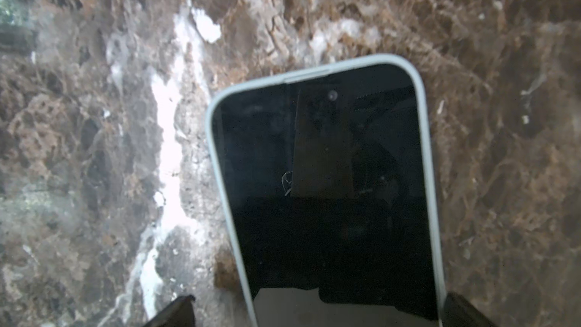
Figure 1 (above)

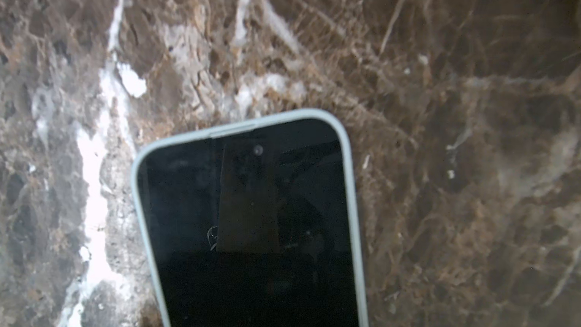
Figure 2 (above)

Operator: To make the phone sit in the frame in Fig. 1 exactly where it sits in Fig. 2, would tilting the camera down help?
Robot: No
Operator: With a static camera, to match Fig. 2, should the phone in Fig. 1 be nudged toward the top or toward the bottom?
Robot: Toward the bottom
